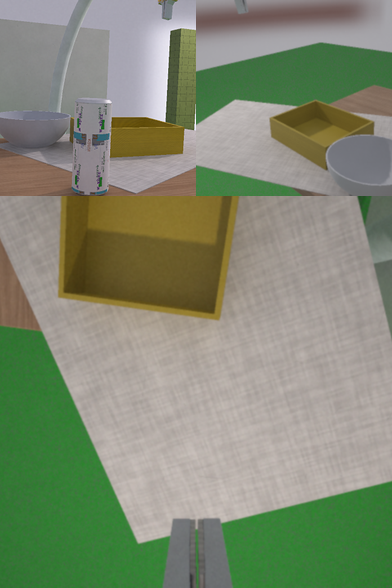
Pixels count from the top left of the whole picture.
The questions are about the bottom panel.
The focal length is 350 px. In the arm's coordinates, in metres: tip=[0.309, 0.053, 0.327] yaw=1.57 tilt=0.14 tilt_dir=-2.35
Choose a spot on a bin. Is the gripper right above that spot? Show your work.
Bin: at (147, 251)
Spot straight below the gripper: (220, 363)
Error right in the picture ~ -0.086 m
Error up in the picture ~ 0.134 m
Picture right, in the arm's axes = (cos(yaw), sin(yaw)) = (cos(1.57), sin(1.57)) = (0.001, 1.000)
Picture up, in the arm's axes = (-sin(yaw), cos(yaw)) = (-1.000, 0.001)
Move = error right * picture right + error up * picture up = -0.086 * (0.001, 1.000) + 0.134 * (-1.000, 0.001) = (-0.134, -0.086) m
Goal = tip + move = (0.309, 0.053) + (-0.134, -0.086) = (0.175, -0.033) m
Length of the move = sqrt((-0.134)**2 + (-0.086)**2) = 0.159 m
Lined up (within 0.02 m)? 0.159 >= 0.02, so no
